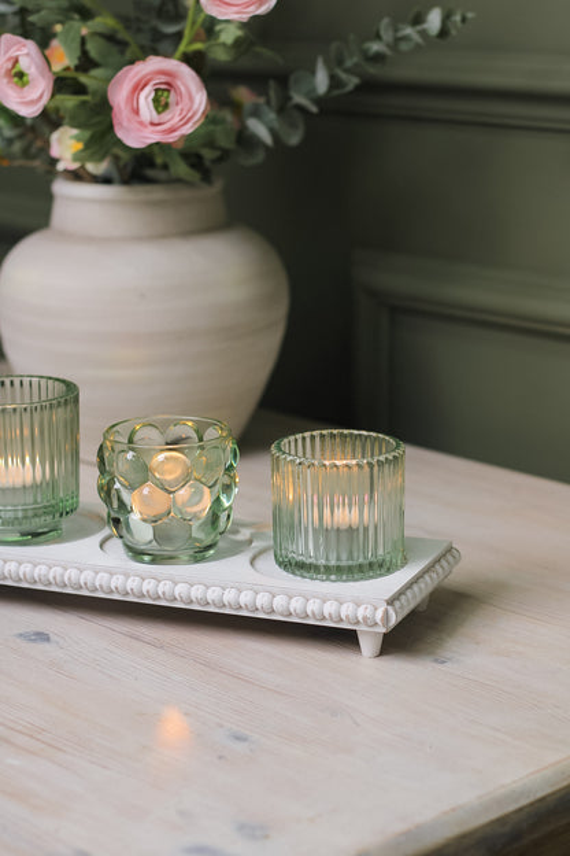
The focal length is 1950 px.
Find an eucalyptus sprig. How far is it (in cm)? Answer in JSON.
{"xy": [336, 80], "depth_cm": 141.8}
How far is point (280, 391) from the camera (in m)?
1.61
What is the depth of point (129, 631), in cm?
108.2
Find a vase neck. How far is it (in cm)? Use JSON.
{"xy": [136, 209], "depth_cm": 130.9}
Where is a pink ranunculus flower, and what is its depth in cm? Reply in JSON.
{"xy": [156, 102], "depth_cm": 123.2}
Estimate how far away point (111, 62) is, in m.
1.27
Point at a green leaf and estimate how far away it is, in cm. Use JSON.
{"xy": [211, 136], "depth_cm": 128.9}
